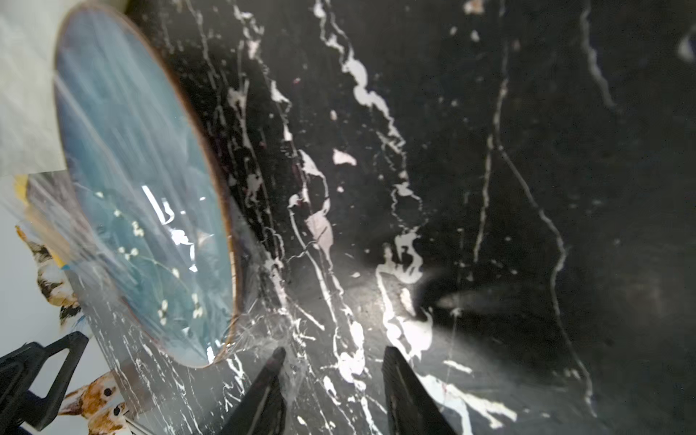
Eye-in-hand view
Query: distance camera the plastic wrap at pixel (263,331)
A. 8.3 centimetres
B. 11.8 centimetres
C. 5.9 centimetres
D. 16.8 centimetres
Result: D. 16.8 centimetres
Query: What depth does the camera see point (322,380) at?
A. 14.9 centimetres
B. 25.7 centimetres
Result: A. 14.9 centimetres
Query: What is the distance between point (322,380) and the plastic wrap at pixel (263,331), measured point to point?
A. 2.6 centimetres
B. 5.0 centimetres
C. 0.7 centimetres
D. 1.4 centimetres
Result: B. 5.0 centimetres
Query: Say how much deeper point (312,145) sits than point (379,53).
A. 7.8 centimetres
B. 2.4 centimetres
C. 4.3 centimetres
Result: B. 2.4 centimetres
